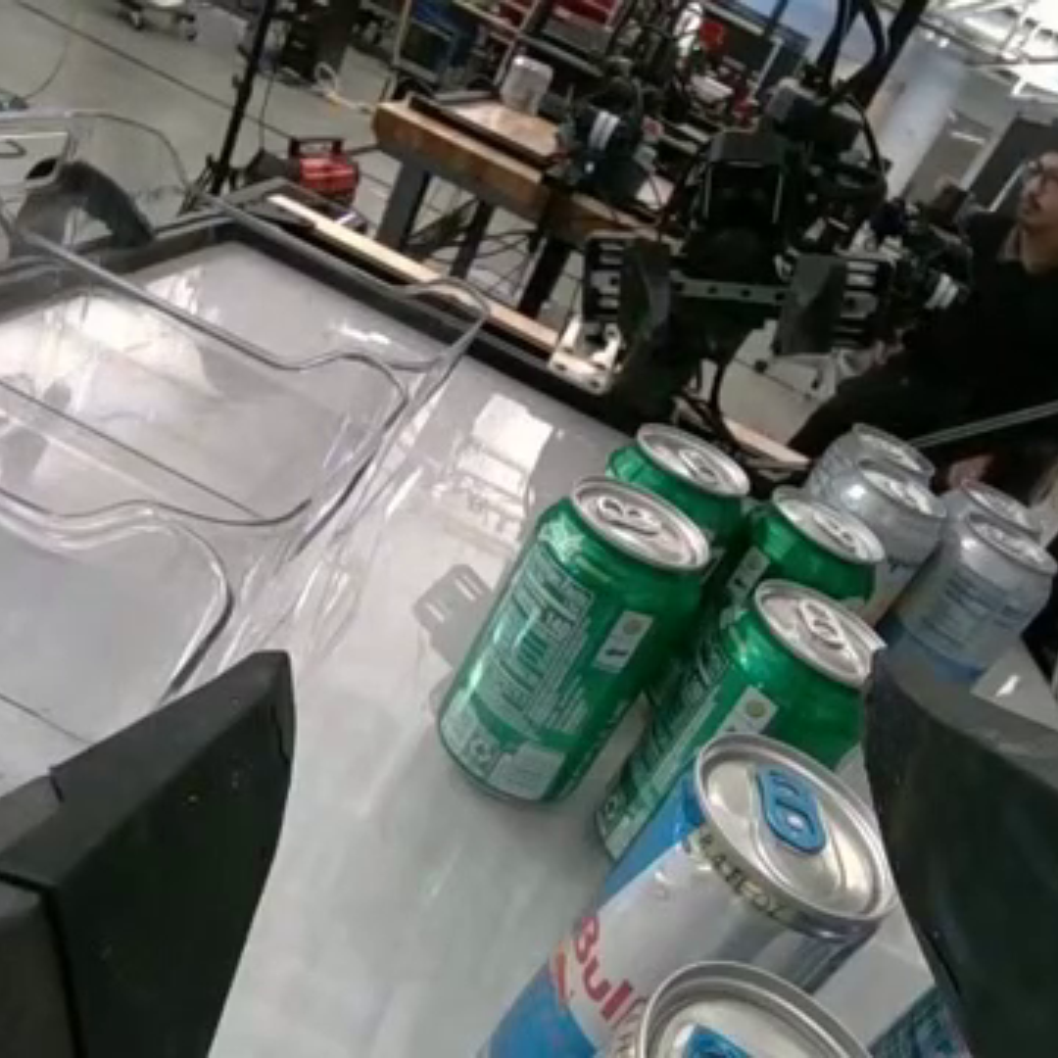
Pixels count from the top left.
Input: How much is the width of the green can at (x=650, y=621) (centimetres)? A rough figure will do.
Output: 6
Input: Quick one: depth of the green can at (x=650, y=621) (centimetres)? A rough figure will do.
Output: 33
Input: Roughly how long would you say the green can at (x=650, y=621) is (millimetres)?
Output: 127
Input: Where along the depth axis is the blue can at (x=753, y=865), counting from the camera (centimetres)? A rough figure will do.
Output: 20
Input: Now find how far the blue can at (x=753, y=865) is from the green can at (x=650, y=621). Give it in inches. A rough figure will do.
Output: 5
